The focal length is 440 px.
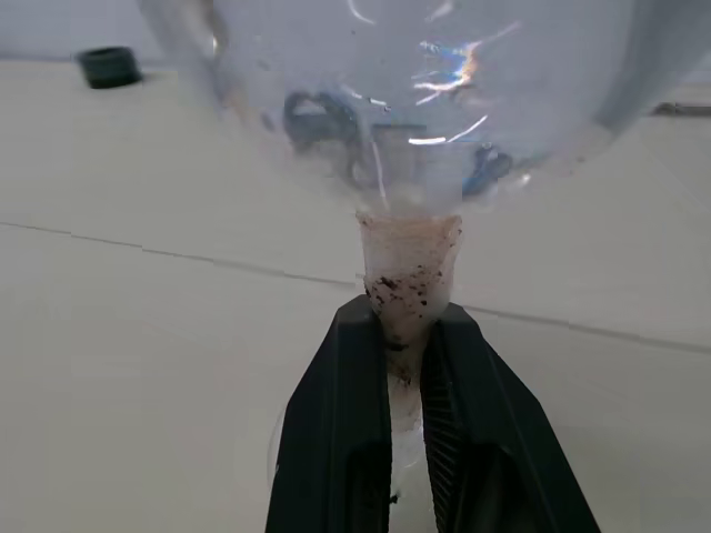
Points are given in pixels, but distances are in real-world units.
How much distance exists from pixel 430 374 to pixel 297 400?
0.025 meters

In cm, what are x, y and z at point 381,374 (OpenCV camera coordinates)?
(0.5, 1.7, 6.9)

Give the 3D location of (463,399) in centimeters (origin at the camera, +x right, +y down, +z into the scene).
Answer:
(1.7, 2.0, 6.5)

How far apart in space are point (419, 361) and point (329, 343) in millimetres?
20

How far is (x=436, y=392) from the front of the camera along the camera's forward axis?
73mm

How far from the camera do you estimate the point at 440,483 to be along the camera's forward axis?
7.2 centimetres

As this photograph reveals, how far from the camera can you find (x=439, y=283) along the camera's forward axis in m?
0.075

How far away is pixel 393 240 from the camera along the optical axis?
7.1 cm

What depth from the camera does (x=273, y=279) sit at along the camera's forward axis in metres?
0.225

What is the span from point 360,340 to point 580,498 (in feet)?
0.124

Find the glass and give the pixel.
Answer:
(407, 122)

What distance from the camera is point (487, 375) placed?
0.227 feet

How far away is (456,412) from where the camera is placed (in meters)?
0.064

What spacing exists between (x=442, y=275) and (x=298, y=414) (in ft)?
0.106

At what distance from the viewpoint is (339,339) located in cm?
7.4
